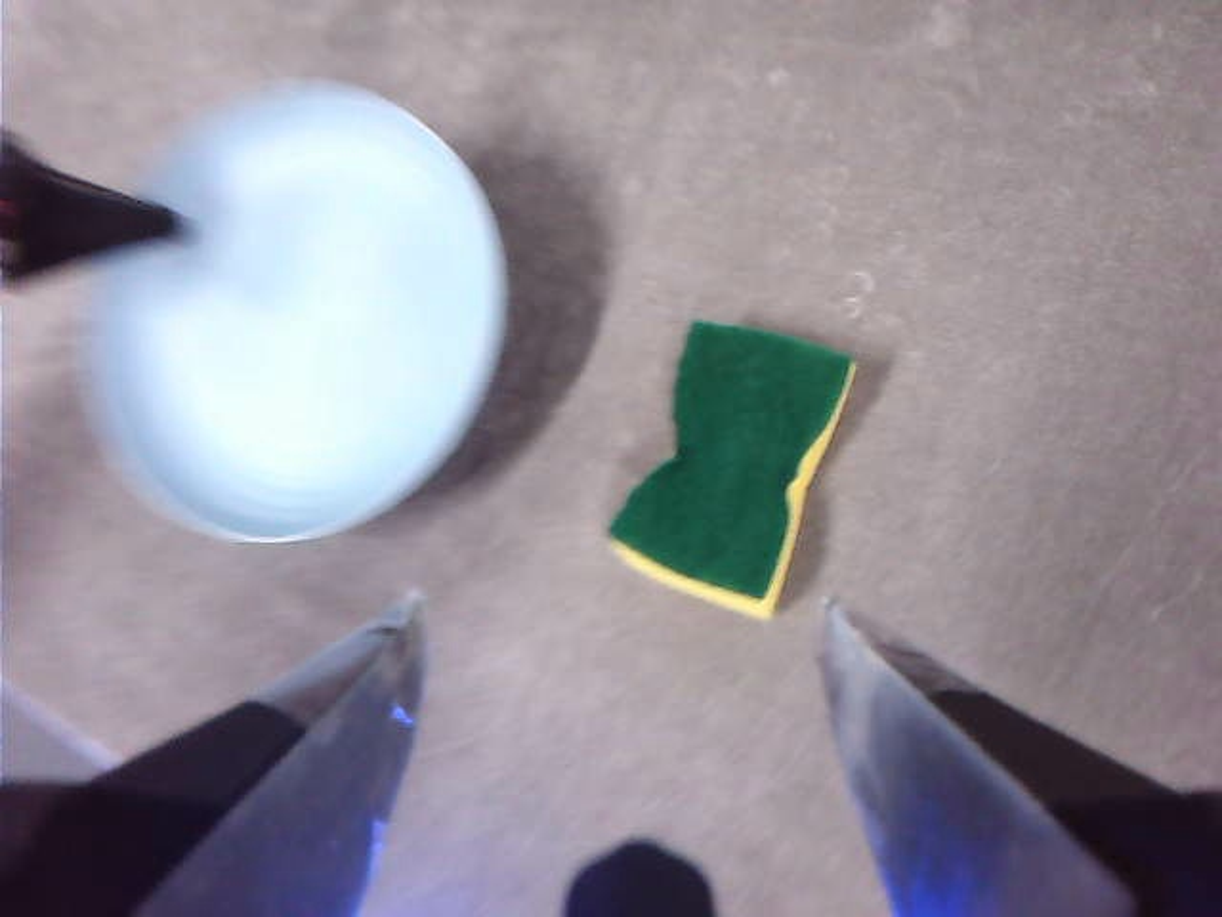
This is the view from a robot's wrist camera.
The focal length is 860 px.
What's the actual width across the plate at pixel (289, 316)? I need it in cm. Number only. 17.0
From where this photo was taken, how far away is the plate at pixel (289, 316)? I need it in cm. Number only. 42.0
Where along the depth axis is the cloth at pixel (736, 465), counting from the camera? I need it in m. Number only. 0.320
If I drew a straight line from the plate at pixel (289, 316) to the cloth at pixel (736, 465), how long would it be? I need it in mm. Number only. 239
